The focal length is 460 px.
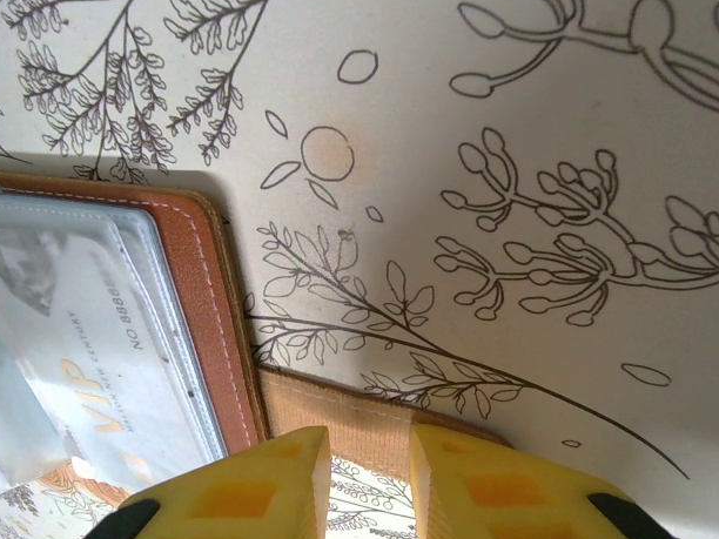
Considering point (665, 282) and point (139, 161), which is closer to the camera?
point (665, 282)

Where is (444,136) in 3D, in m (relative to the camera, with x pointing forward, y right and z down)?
(0.063, 0.012, -0.018)

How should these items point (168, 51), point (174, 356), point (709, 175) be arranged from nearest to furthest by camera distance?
point (709, 175) < point (168, 51) < point (174, 356)

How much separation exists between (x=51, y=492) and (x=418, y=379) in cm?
20.7

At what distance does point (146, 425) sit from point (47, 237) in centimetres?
5.3

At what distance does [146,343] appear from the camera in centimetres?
10.0

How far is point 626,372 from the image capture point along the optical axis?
0.07m

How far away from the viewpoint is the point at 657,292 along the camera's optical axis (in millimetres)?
62

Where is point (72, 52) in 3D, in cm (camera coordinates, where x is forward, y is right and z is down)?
(8.1, -5.1, -3.8)

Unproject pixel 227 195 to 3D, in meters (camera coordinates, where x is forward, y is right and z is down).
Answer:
(0.083, -0.024, -0.013)

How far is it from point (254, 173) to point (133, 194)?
2.6 centimetres

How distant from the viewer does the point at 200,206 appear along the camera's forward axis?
8.2 cm

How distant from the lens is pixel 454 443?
8.0 cm

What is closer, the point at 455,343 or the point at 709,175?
the point at 709,175

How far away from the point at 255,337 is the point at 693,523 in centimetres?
8.8

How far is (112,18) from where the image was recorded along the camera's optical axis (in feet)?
0.24

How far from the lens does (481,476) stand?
0.07 metres

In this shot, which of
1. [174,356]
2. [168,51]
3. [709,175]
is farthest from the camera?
[174,356]

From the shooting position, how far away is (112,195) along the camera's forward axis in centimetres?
8.8

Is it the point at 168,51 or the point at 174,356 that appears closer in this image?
the point at 168,51

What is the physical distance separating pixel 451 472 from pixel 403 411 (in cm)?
2.3

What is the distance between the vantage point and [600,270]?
6.3 centimetres

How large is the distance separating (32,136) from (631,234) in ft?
0.37
